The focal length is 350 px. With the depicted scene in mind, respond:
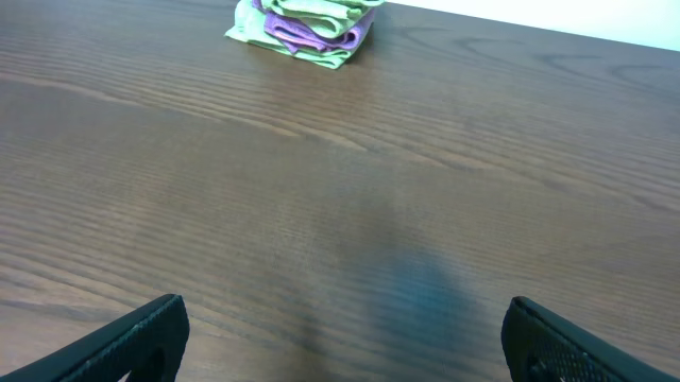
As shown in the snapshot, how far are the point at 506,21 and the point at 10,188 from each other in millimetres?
637

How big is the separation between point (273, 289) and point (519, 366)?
0.164 m

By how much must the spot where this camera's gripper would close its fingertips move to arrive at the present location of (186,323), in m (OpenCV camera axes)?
(-0.044, 0.004, 0.002)

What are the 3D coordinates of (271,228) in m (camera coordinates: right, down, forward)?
(-0.053, 0.027, 0.253)

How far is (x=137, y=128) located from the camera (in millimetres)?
308

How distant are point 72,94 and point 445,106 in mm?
375

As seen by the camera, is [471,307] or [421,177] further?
[421,177]

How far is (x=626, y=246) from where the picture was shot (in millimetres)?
269

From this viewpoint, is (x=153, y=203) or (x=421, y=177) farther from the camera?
(x=421, y=177)

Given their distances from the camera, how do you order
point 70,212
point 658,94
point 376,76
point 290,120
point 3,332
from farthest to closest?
point 658,94 > point 376,76 > point 290,120 > point 70,212 > point 3,332

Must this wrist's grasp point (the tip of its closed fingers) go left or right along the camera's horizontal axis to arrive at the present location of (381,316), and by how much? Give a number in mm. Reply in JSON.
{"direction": "right", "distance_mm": 25}

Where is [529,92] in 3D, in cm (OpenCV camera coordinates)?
(22.0, -11.7, 40.4)

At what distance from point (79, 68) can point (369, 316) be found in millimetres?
389

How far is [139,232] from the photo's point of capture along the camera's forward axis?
241 mm

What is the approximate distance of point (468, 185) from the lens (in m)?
0.298

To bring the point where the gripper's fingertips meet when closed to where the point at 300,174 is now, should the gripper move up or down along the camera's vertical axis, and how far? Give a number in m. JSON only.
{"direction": "up", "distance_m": 0.048}

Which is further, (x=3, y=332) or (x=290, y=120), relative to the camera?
(x=290, y=120)

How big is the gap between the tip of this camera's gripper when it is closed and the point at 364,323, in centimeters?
12.9

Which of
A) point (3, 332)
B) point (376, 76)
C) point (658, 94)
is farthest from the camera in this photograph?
point (658, 94)

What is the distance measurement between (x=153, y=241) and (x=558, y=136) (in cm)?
38.3

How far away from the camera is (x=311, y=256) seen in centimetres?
24.1

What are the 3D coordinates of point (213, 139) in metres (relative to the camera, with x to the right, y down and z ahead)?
(-0.116, -0.047, 0.308)

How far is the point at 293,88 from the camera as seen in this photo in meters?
0.367

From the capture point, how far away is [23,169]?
0.268 metres

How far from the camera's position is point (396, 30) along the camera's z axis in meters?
0.478

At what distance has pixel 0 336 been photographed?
0.192 meters

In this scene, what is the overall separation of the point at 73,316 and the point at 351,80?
1.050 feet
